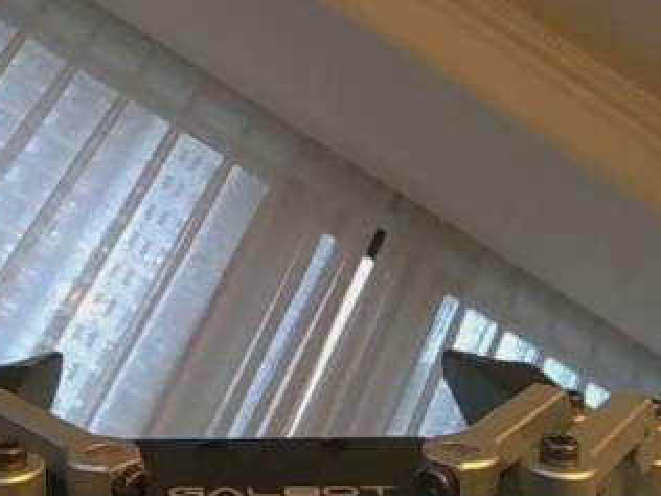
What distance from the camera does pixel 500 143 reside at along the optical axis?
200.3 cm

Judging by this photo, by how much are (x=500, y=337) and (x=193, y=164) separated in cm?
115.4

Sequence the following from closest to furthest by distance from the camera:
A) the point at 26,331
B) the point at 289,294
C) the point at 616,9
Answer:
the point at 616,9 → the point at 26,331 → the point at 289,294

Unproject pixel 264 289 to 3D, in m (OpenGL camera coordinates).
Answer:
(-0.207, -0.126, -2.536)

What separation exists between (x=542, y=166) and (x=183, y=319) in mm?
1094

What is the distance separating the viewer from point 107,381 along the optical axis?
2.300m

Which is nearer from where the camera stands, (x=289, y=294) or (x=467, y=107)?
(x=467, y=107)

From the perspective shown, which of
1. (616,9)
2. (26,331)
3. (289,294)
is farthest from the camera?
(289,294)

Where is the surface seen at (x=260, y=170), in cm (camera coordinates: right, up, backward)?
(-22.5, 24.7, -259.2)

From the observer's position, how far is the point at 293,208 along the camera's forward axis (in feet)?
8.588

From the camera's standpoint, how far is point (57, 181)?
7.670 feet

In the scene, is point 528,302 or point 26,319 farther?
point 528,302

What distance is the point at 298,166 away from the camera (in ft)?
8.682

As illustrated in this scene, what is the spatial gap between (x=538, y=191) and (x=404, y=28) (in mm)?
578

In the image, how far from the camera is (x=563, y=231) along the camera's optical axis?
225.1 cm

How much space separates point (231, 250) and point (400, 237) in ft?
1.912

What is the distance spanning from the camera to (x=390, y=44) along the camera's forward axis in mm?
1825

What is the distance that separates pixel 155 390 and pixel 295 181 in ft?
2.587

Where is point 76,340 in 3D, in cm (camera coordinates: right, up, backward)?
(-72.1, -26.3, -228.2)

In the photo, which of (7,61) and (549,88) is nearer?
(549,88)

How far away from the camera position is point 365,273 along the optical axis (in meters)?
2.683

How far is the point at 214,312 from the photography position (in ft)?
8.070

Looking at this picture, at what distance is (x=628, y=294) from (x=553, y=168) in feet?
1.987
